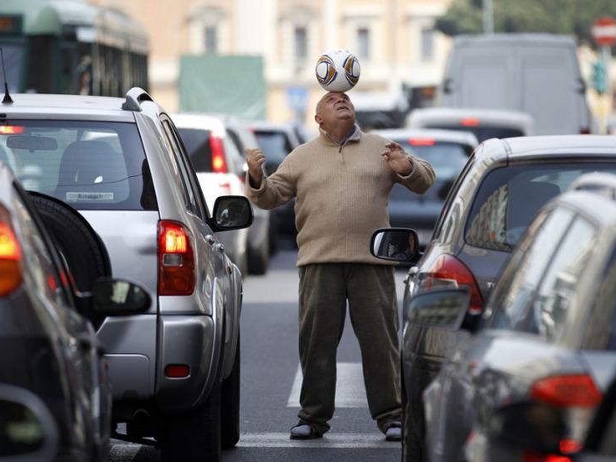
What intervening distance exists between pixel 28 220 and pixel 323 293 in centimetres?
696

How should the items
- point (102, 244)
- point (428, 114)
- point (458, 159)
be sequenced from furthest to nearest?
point (428, 114) > point (458, 159) > point (102, 244)

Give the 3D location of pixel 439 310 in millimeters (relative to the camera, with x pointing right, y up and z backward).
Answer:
(361, -218, -9164)

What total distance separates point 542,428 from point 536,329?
1731mm

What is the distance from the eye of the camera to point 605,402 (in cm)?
613

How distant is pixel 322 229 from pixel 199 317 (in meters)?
3.49

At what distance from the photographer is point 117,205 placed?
1262 centimetres

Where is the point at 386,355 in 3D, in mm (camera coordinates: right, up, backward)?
(382, -605, -16188)

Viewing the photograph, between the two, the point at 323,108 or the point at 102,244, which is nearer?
the point at 102,244

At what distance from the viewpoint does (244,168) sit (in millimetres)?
32469

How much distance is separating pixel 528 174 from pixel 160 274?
1490mm

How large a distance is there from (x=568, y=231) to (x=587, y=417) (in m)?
1.91

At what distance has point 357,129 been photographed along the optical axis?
16.3 meters

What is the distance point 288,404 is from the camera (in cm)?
1878

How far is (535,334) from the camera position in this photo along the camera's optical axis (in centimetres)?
800

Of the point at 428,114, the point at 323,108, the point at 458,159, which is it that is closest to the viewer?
the point at 323,108

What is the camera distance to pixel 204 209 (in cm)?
1530

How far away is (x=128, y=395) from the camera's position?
12.3 metres

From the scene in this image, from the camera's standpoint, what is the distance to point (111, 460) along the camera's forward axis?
50.9 feet

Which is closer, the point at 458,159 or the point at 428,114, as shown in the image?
the point at 458,159

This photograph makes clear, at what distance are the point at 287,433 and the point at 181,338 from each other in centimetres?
446

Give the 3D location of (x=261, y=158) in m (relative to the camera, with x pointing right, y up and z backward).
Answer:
(-0.22, 0.35, -15.83)

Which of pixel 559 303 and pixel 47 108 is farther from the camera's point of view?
pixel 47 108
